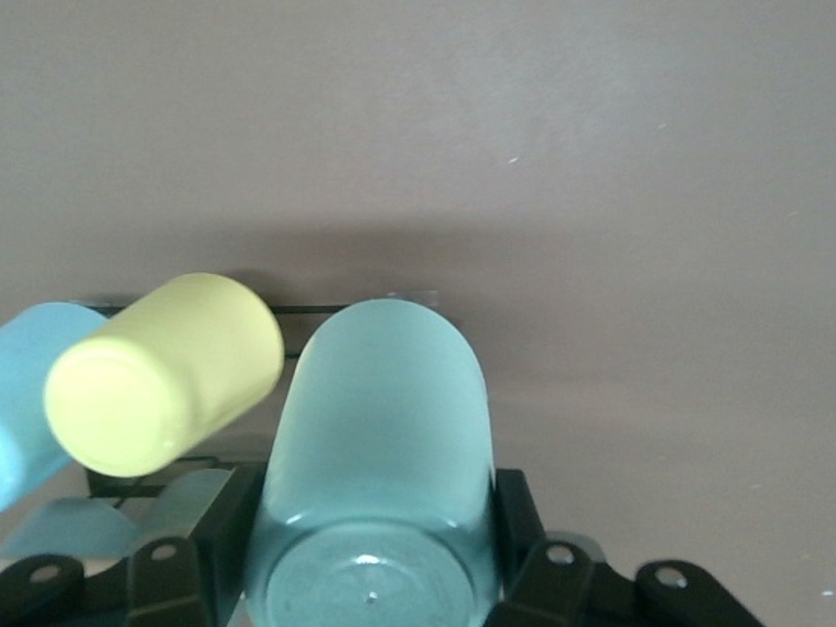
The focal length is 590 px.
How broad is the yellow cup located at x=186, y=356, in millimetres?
I'd put it at 62 millimetres.

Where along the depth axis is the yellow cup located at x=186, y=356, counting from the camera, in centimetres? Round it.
Estimated at 23 centimetres.

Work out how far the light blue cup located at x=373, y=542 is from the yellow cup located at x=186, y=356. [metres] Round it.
It's about 0.14 metres.

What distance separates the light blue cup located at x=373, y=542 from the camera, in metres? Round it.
About 0.12 metres.

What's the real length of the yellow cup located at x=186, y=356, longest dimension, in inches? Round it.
It measures roughly 4 inches.

